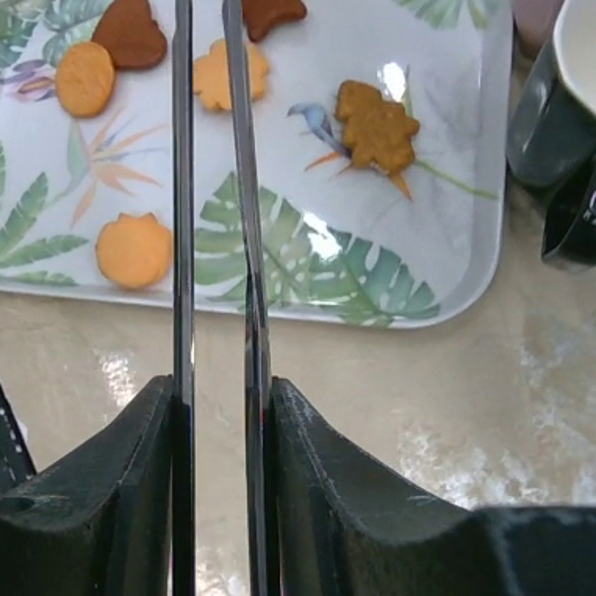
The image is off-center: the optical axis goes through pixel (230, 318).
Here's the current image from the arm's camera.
Give three numbers, x, y, z, in centimetres: the position of the brown leaf biscuit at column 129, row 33 relative to the camera, with axes x right, y down, z forward. -> (-5.9, -16.6, 35.8)
